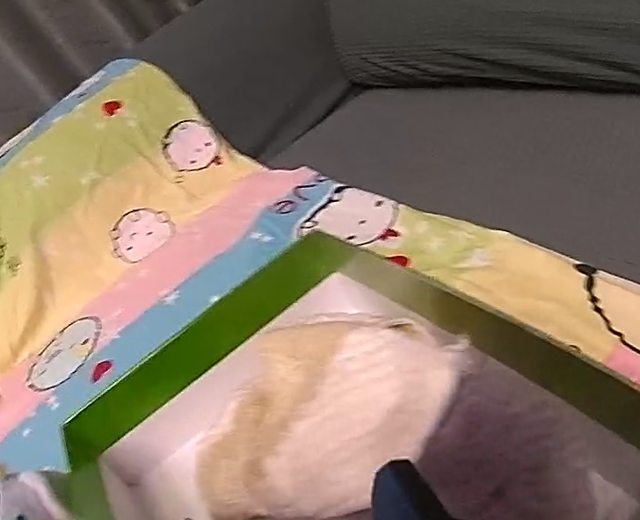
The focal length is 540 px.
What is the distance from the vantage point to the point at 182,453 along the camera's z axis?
1.072ft

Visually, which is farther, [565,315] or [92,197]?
[92,197]

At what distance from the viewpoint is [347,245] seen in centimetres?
31.5

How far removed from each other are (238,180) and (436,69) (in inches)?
11.05

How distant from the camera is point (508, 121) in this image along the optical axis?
1.697ft

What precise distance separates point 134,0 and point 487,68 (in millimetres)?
882

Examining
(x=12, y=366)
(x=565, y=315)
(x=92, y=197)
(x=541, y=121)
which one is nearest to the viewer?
(x=565, y=315)

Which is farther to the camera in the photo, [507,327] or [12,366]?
[12,366]

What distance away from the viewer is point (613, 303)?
28.3 centimetres

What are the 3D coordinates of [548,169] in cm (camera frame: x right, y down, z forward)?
(19.5, -7.8, 42.5)

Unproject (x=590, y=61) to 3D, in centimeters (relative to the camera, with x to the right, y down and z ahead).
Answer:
(27.5, -19.6, 46.0)

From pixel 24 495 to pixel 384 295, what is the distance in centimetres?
23.5

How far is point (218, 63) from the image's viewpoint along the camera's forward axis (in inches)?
27.98

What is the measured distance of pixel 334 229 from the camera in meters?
0.48

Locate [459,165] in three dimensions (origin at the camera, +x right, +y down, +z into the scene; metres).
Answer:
(0.132, -0.088, 0.490)

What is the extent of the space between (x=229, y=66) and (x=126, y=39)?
508mm

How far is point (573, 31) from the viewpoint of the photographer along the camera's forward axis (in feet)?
1.49

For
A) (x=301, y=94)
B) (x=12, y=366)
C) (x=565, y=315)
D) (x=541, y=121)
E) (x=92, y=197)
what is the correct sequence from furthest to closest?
(x=301, y=94) → (x=92, y=197) → (x=12, y=366) → (x=541, y=121) → (x=565, y=315)

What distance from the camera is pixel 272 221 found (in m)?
0.53

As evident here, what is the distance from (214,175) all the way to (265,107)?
0.465 ft

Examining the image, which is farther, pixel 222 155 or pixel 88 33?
pixel 88 33

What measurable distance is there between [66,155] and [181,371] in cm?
41.8

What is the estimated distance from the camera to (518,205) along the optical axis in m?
0.40
